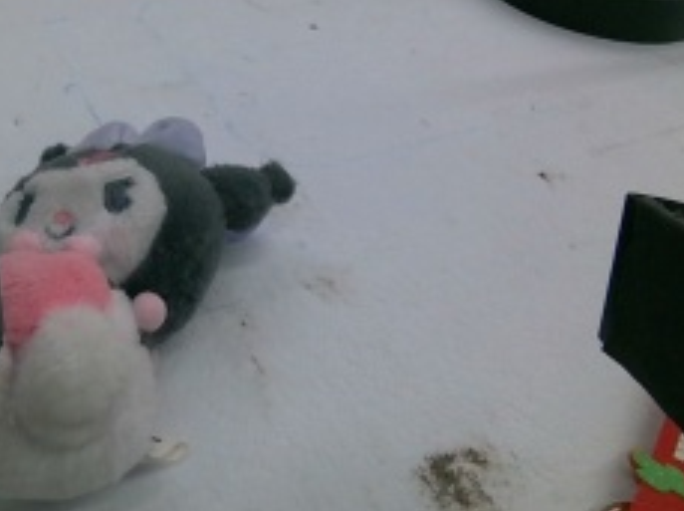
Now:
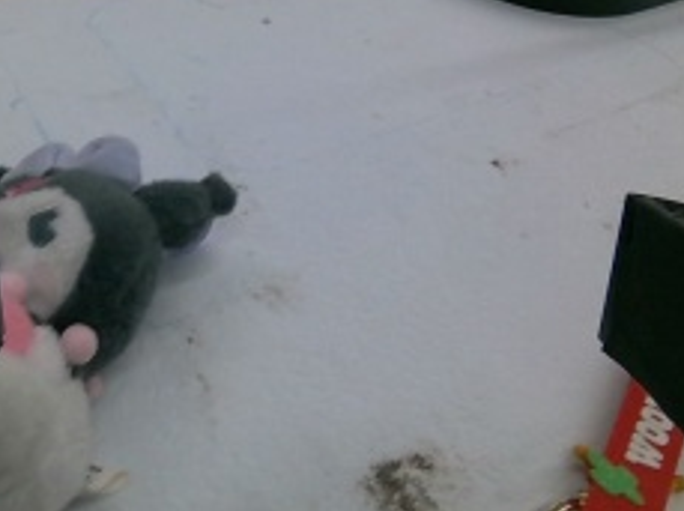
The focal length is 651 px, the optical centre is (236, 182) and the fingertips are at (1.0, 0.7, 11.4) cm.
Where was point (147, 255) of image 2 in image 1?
[214, 232]
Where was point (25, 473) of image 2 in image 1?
[102, 427]
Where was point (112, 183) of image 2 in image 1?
[180, 160]
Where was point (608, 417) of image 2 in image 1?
[657, 423]
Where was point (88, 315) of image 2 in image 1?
[158, 284]
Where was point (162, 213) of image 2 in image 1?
[227, 194]
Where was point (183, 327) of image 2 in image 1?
[236, 311]
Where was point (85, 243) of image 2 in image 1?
[159, 213]
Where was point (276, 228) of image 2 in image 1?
[327, 223]
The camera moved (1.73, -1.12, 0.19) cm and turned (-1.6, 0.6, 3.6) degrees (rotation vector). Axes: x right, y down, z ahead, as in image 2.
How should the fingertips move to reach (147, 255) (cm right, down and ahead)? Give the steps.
In image 1: (214, 232)
Lens distortion: small
With the camera's turn undone = (214, 232) rotated by (1.6, -0.6, -3.6) degrees = (210, 215)
Parallax in x = 210 - 147 = 63 px
Pixels from centre = 210 - 236 = -26 px
Depth = (focal length * move right - pixels from centre * move ahead) / parallax = (651 * 1.73 - (-26) * 0.19) / 63 = (1126.23 - (-4.94)) / 63 = 1131.17 / 63 = 18.0 cm
Right of the camera = (x - centre x) * depth / focal length = (147 - 236) * 18.0 / 651 = -2.5 cm
Down from the camera = (y - centre y) * depth / focal length = (255 - 182) * 18.0 / 651 = 2.0 cm
Offset = (right, down, depth) - fingertips = (-2.5, 2.0, 18.0) - (1.0, 0.7, 11.4) = (-3.5, 1.3, 6.6) cm
Between the fingers? no
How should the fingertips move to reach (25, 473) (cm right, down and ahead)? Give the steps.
In image 1: (102, 427)
Lens distortion: small
With the camera's turn undone = (102, 427) rotated by (1.6, -0.6, -3.6) degrees = (111, 415)
Parallax in x = 111 - 25 = 86 px
Pixels from centre = 111 - 236 = -125 px
Depth = (focal length * move right - pixels from centre * move ahead) / parallax = (651 * 1.73 - (-125) * 0.19) / 86 = (1126.23 - (-23.75)) / 86 = 1149.98 / 86 = 13.4 cm
Right of the camera = (x - centre x) * depth / focal length = (25 - 236) * 13.4 / 651 = -4.3 cm
Down from the camera = (y - centre y) * depth / focal length = (473 - 182) * 13.4 / 651 = 6.0 cm
Offset = (right, down, depth) - fingertips = (-4.3, 6.0, 13.4) - (1.0, 0.7, 11.4) = (-5.3, 5.3, 2.0) cm
Between the fingers? no
